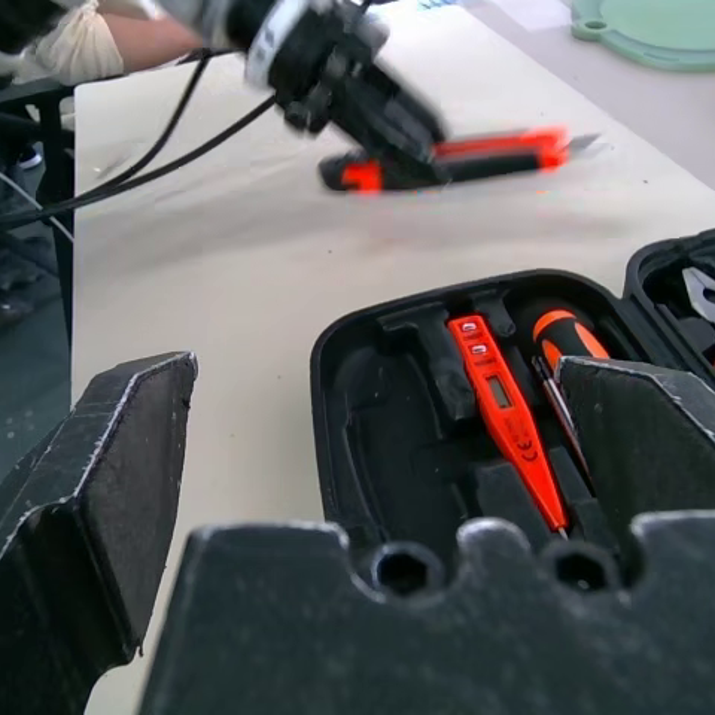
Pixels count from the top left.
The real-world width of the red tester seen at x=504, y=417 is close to 1.8 cm.
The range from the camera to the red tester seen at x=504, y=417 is 23.1 cm.
